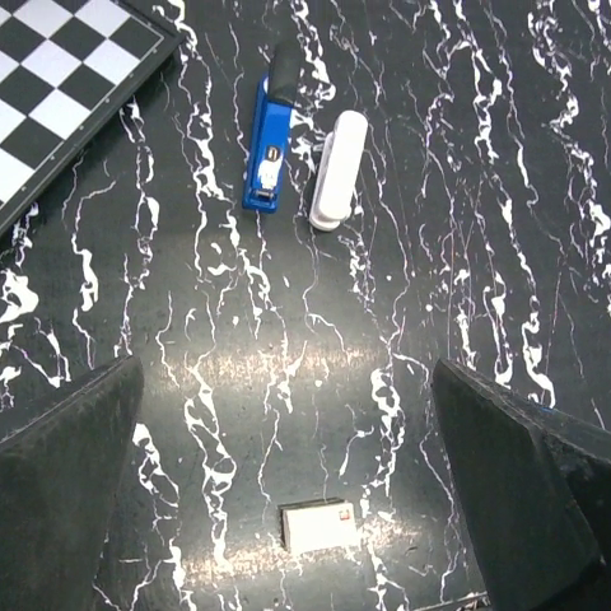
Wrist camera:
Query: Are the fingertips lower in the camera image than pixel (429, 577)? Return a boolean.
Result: false
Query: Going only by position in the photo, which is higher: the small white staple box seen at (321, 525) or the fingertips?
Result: the fingertips
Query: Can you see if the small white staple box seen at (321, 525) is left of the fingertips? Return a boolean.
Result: false
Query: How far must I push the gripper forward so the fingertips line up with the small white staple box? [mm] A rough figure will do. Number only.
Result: 39
